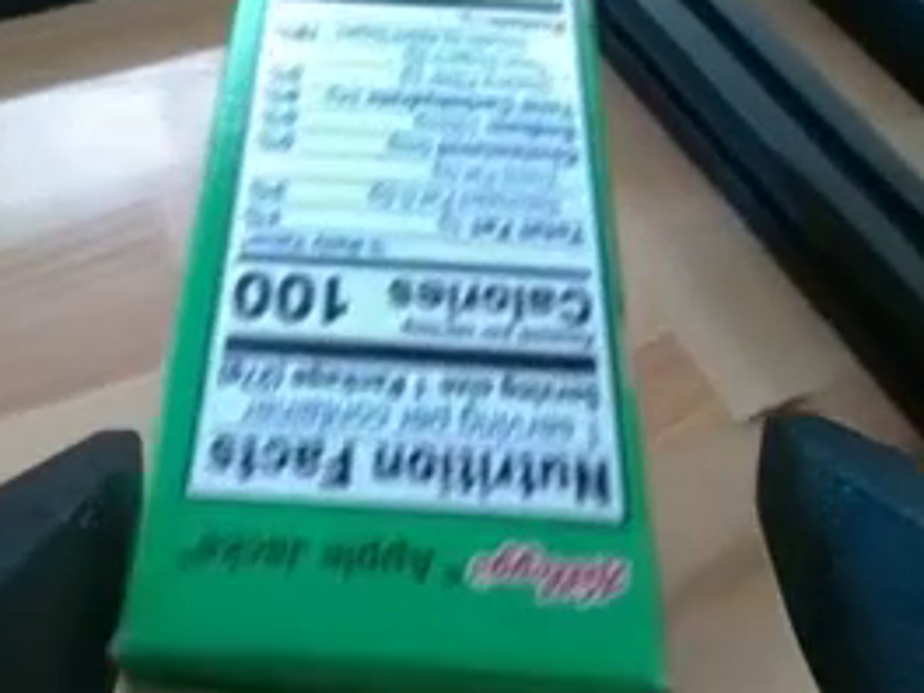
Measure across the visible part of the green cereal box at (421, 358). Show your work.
Physical size ≈ 3.9 cm
Edge pixels: (169, 358), (621, 358)
Size in the image = 621 - 169 = 452 px
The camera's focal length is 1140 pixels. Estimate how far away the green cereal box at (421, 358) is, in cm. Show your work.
Depth = focal length * physical size / size in the image = 1140 * 3.9 / 452 = 9.8 cm
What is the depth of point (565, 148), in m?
0.12
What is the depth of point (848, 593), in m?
0.09
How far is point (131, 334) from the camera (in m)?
0.20
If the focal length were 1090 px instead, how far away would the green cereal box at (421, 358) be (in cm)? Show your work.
Depth = focal length * physical size / size in the image = 1090 * 3.9 / 452 = 9.4 cm
